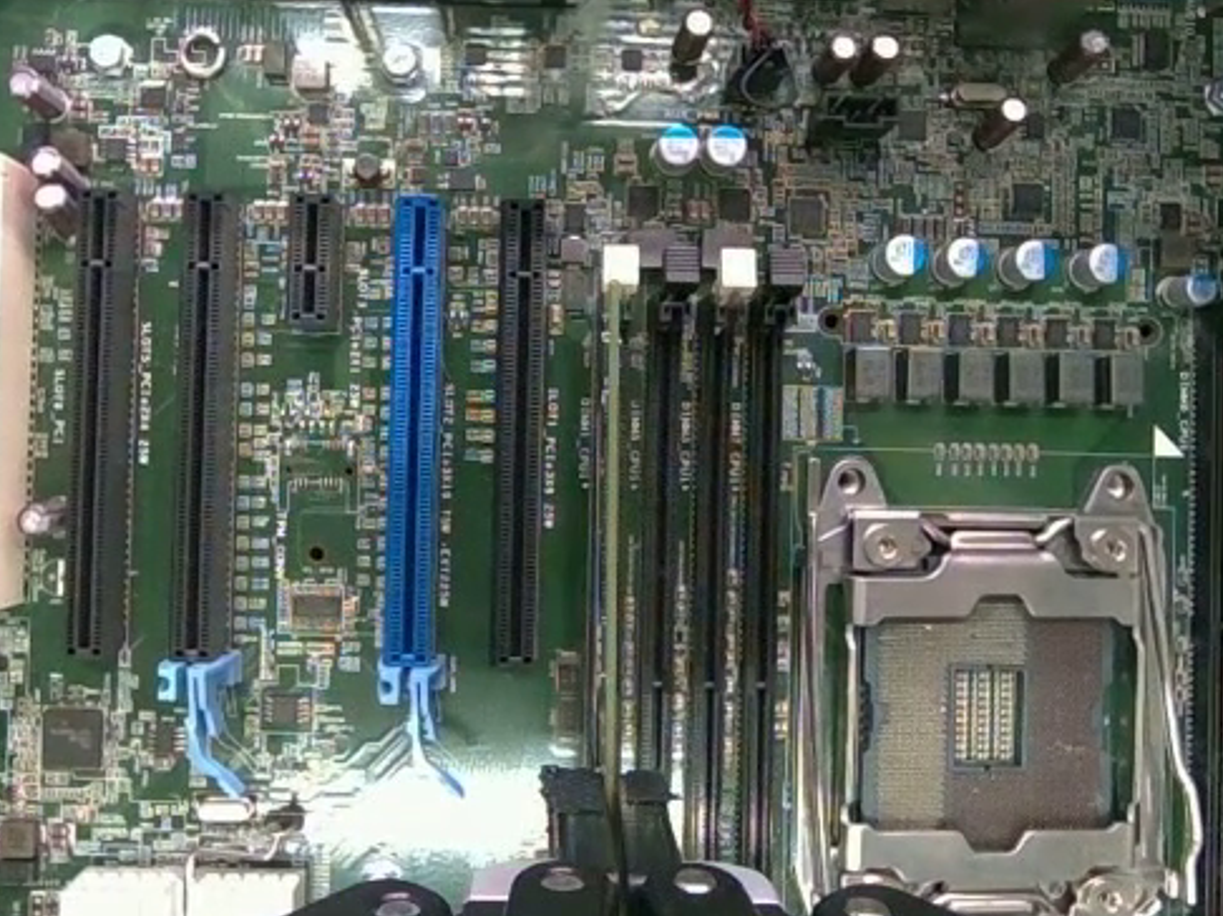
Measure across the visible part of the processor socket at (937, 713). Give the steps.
Real size ≈ 7.7 cm
Endpoints: (796, 709), (1178, 720)
Size in the image = √((1178 − 796)² + (720 − 709)²) = 382 px
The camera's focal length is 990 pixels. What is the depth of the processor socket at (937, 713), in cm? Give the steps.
Depth = focal length × real size ÷ size in the image = 990 × 7.7 ÷ 382 = 20.0 cm
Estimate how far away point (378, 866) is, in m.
0.20
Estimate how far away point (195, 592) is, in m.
0.19
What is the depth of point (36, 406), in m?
0.20
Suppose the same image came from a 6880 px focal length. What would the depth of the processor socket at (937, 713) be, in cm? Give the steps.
Depth = focal length × real size ÷ size in the image = 6880 × 7.7 ÷ 382 = 138.7 cm
